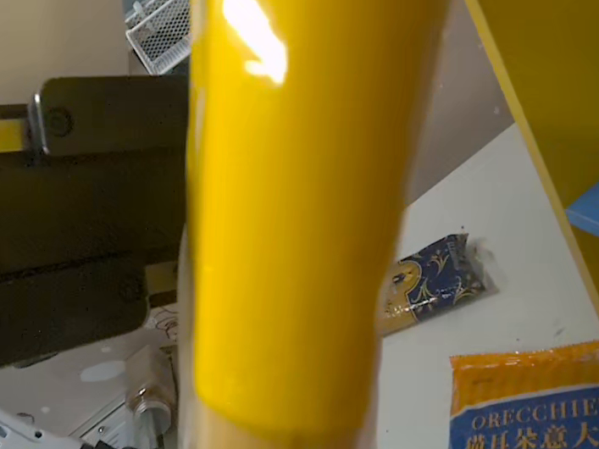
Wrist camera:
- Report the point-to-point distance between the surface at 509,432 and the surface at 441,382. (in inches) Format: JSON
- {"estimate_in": 4.7}
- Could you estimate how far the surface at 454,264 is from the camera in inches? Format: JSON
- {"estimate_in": 23.0}
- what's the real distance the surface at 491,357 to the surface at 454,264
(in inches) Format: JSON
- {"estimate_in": 5.1}
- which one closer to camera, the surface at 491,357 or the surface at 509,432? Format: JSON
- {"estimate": "surface at 509,432"}
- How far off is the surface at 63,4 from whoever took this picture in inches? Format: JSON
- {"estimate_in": 6.0}
